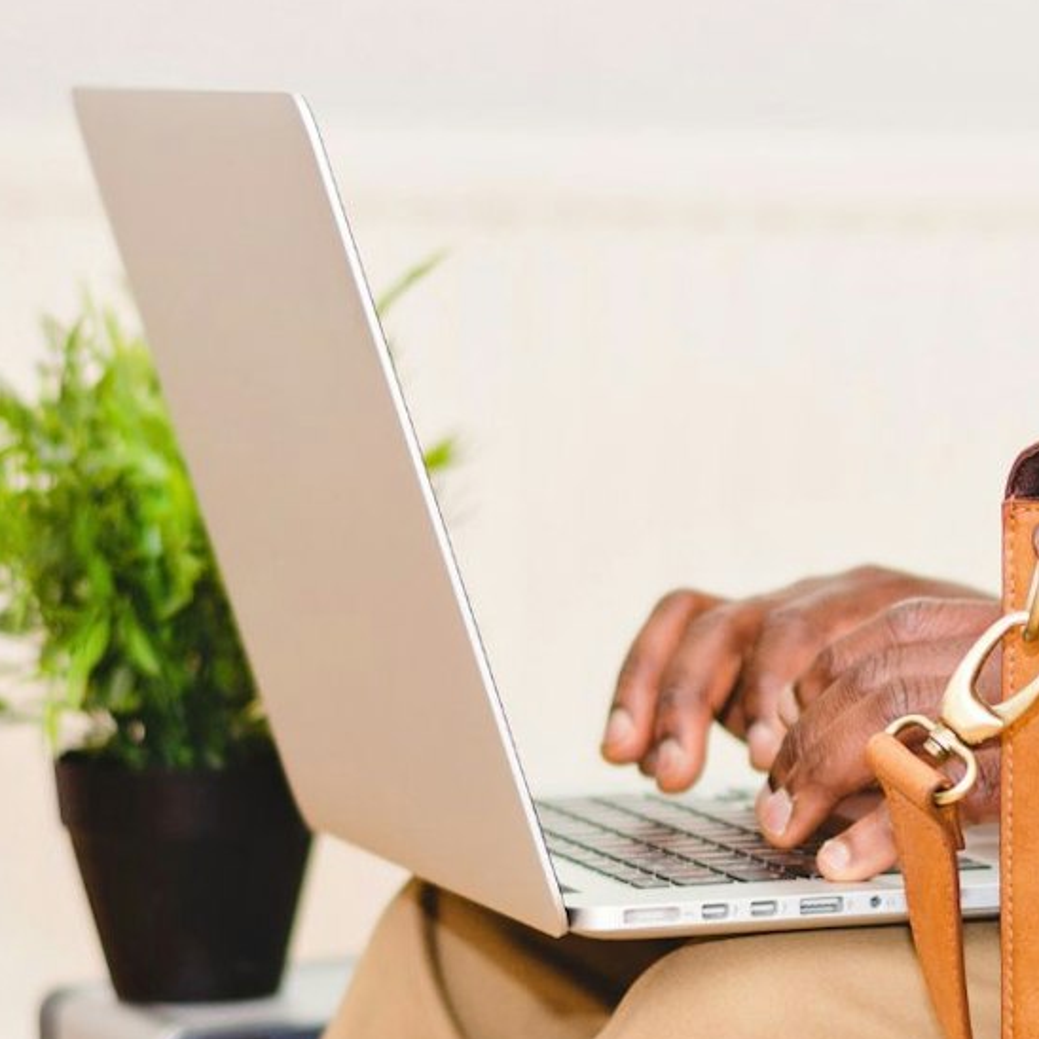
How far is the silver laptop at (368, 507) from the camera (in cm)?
195.7
